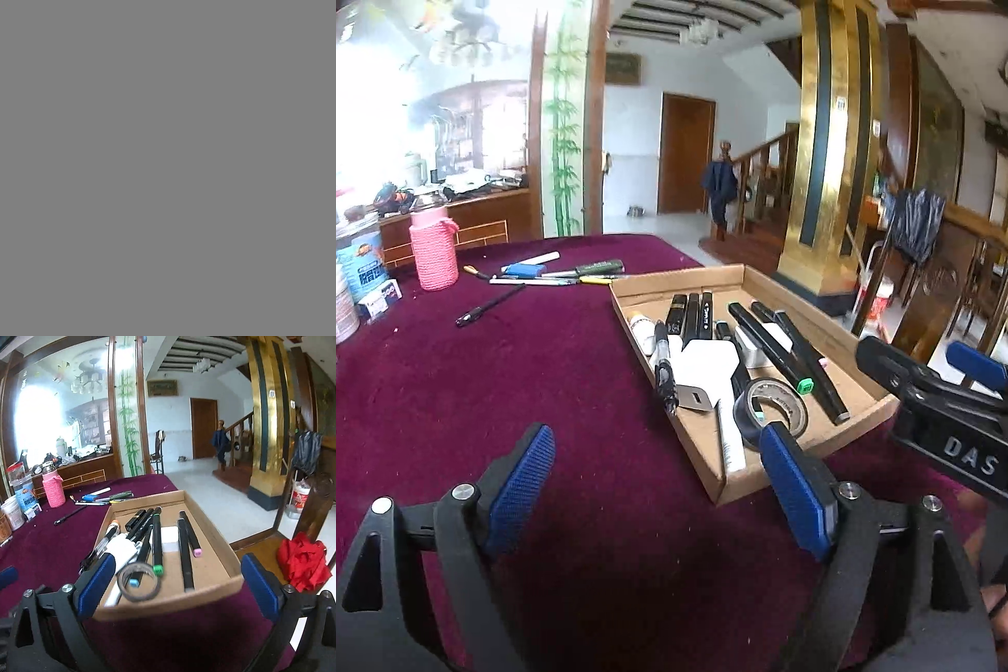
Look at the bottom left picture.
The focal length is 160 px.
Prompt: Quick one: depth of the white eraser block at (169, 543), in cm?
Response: 25.5 centimetres or so.

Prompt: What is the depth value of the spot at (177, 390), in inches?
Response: Roughly 153.4 inches.

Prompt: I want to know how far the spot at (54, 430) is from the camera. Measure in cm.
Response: Close to 112.9 centimetres.

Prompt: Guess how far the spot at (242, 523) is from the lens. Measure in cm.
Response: Roughly 163.1 centimetres from the viewpoint.

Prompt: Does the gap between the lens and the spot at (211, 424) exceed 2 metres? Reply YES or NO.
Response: YES

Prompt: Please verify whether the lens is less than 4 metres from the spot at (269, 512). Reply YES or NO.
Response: YES

